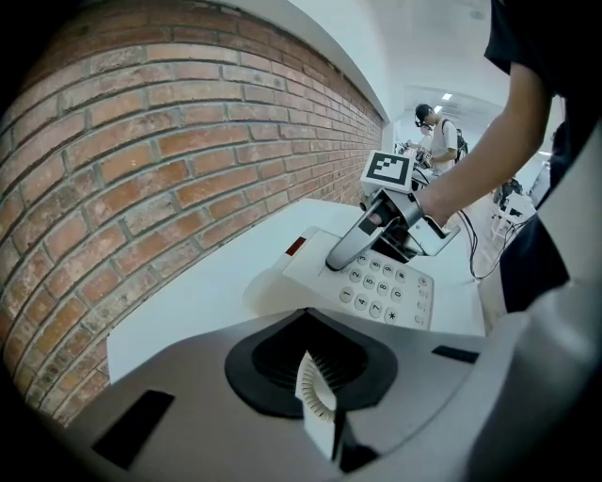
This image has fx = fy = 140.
Give me the difference in range between the surface at <331, 139> and the surface at <293, 212>, the first being farther. I need it in cm. ~18.5 cm
For this image, determine the depth of the surface at <385, 164>. I need it in cm. ~16.4 cm
Work out how much farther the surface at <279, 159> lies from the camera than the surface at <184, 330> does. I need it in cm. ~27.5 cm
How far is the surface at <331, 139> from the surface at <331, 227> in cm? ~60.0 cm
Given the surface at <331, 227> and the surface at <332, 245>, return the one closer to the camera. The surface at <332, 245>
